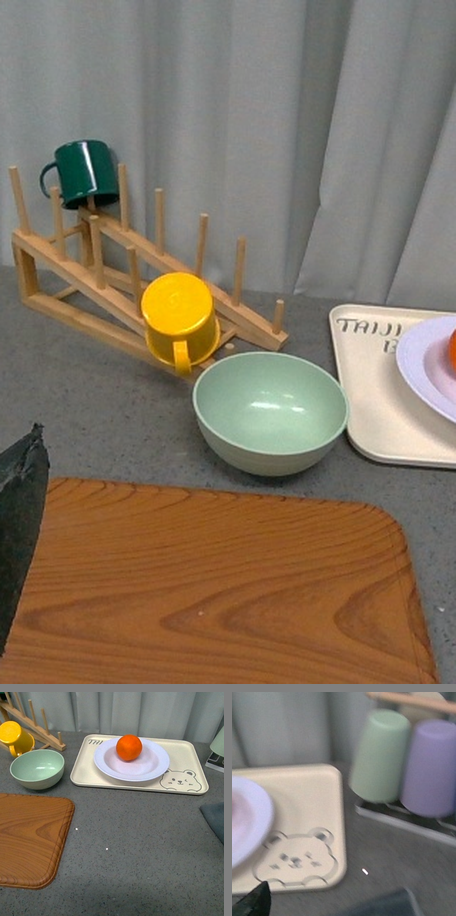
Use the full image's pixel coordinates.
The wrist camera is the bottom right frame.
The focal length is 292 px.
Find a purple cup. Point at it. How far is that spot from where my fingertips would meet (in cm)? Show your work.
Where the fingertips would meet: at (374, 889), depth ≈ 10.0 cm
Purple cup: at (431, 768), depth ≈ 35.2 cm
Ahead = object depth - fingertip depth = 35.2 - 10.0 = 25.2 cm
Right of the fingertips ≈ 8.9 cm
Down from the fingertips ≈ -9.0 cm
Straight-line distance = √(ahead² + right² + down²) = √(25.2² + 8.9² + (-9.0)²) = 28.2 cm
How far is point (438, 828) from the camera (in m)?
0.444
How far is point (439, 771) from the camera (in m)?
0.353
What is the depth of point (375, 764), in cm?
38.4
